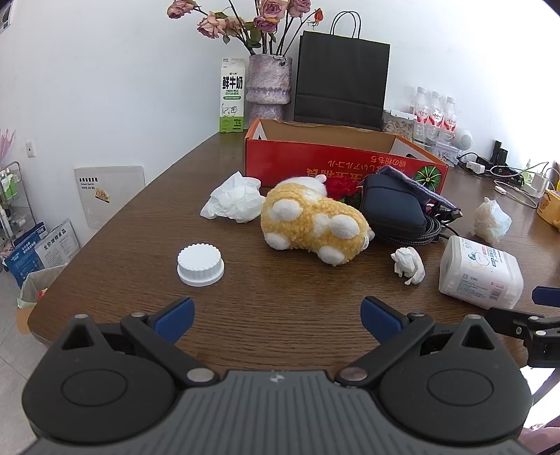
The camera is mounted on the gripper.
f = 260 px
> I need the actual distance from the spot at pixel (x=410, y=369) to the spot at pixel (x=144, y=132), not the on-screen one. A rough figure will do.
42 inches
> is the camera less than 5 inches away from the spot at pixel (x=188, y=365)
yes
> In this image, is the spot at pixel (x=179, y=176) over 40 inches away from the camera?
no
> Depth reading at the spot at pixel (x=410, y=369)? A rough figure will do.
2 inches
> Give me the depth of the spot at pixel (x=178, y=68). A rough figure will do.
29 inches
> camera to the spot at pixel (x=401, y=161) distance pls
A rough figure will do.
14 inches
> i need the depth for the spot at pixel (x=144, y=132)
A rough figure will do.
34 inches
